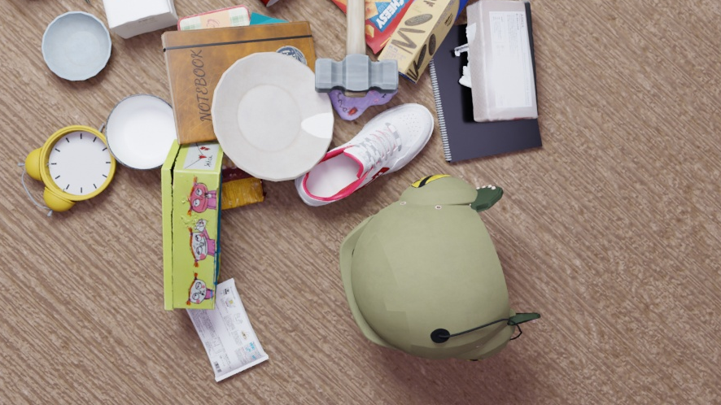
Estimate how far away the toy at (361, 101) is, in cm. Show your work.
Opposite edges: (333, 106), (396, 72)
Physical size ≈ 11.1 cm
Size in pixels = √((396 - 333)² + (106 - 72)²) = 72 px
Focal length ≈ 750 px
Depth = focal length × physical size / size in pixels = 750 × 11.1 / 72 = 115.6 cm
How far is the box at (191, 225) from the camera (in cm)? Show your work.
Opposite edges: (192, 143), (188, 308)
Physical size ≈ 23.7 cm
Size in pixels = √((192 - 188)² + (308 - 143)²) = 165 px
Depth = focal length × physical size / size in pixels = 750 × 23.7 / 165 = 107.7 cm
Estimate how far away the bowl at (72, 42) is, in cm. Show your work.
Opposite edges: (41, 46), (111, 46)
Physical size ≈ 10.9 cm
Size in pixels = 111 - 41 = 70 px
Depth = focal length × physical size / size in pixels = 750 × 10.9 / 70 = 116.8 cm
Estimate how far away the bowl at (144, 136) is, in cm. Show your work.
Opposite edges: (140, 94), (140, 169)
Physical size ≈ 11.5 cm
Size in pixels = 169 - 94 = 75 px
Depth = focal length × physical size / size in pixels = 750 × 11.5 / 75 = 115.0 cm
